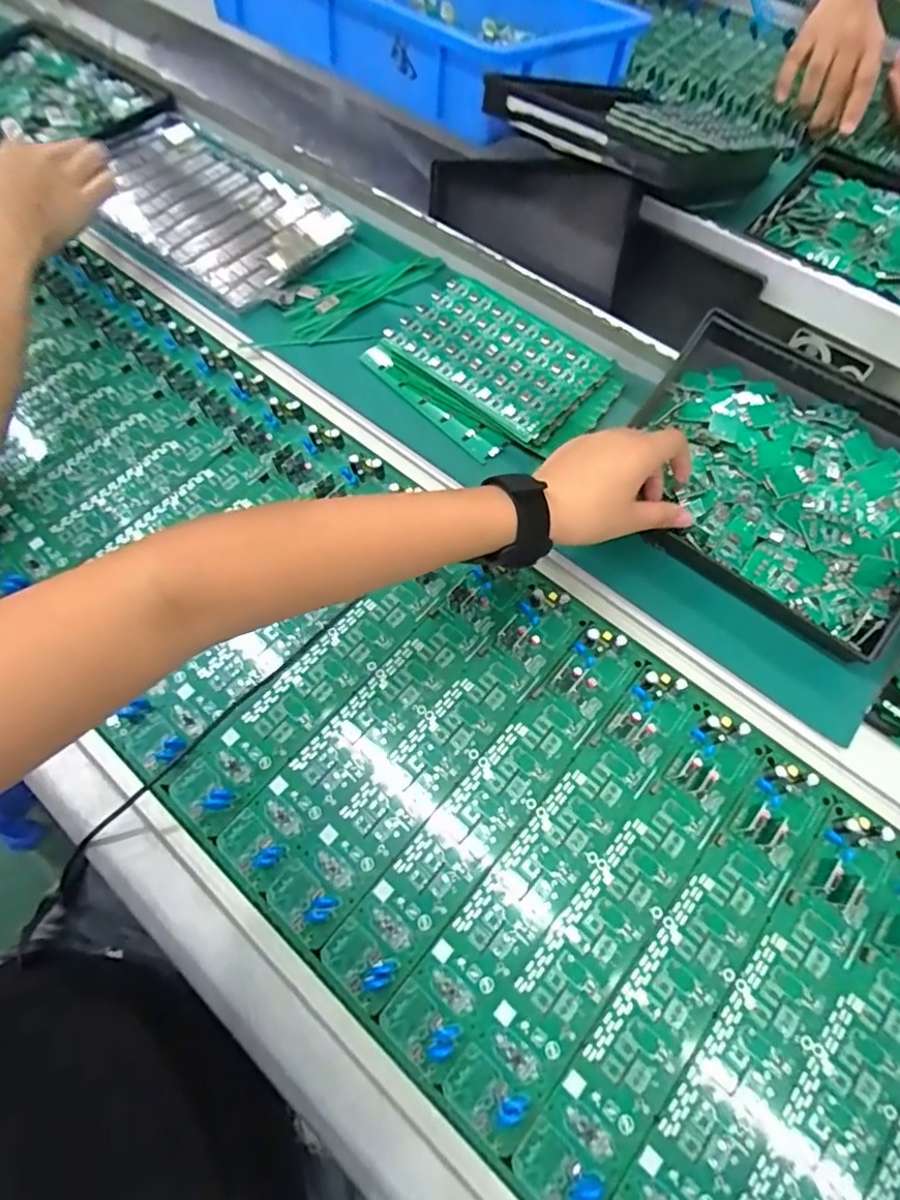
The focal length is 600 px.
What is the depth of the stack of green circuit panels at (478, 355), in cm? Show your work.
Edge pixels: (414, 304), (577, 436)
Actual size ~ 18.0 cm
Size in the image = sqrt((577 - 414)**2 + (436 - 304)**2) = 210 px
Distance = focal length * actual size / size in the image = 600 * 18.0 / 210 = 51.4 cm
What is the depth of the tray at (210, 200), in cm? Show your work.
Edge pixels: (113, 143), (303, 272)
Actual size ~ 23.8 cm
Size in the image = sqrt((303 - 113)**2 + (272 - 143)**2) = 230 px
Distance = focal length * actual size / size in the image = 600 * 23.8 / 230 = 62.1 cm
